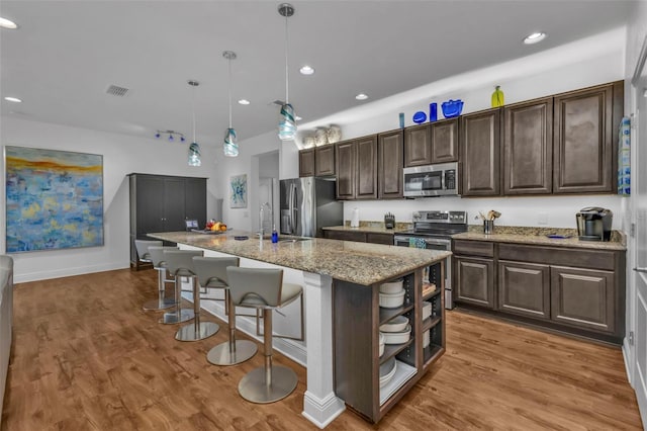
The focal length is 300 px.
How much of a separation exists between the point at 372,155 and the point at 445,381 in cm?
323

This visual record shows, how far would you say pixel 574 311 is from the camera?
2654mm

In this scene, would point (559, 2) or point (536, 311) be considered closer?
point (559, 2)

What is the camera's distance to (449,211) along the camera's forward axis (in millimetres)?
3949

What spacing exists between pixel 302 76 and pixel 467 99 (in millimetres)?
2188

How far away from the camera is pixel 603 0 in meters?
2.16

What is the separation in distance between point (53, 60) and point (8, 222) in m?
3.43

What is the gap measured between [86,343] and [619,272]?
4656mm

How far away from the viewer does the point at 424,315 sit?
2.13m

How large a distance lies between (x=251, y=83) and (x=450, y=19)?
7.32 feet

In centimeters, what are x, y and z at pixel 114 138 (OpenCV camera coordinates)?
(-416, -154, 589)

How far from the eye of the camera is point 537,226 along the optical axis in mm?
3340

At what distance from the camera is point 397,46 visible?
2.75m

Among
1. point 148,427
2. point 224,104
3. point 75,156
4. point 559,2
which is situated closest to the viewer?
point 148,427

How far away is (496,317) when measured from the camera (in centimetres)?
315

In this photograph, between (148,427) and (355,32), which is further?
(355,32)

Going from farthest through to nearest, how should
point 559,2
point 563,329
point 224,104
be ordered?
point 224,104, point 563,329, point 559,2

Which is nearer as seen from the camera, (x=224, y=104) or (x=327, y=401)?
(x=327, y=401)

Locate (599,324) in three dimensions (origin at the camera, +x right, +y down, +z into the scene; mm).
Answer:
(2370, 931, 2533)

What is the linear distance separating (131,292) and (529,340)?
16.1ft

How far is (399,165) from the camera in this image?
13.8 feet

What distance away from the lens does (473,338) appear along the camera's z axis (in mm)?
2719

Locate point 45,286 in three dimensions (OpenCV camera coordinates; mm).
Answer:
(-4398, 1129, 4684)
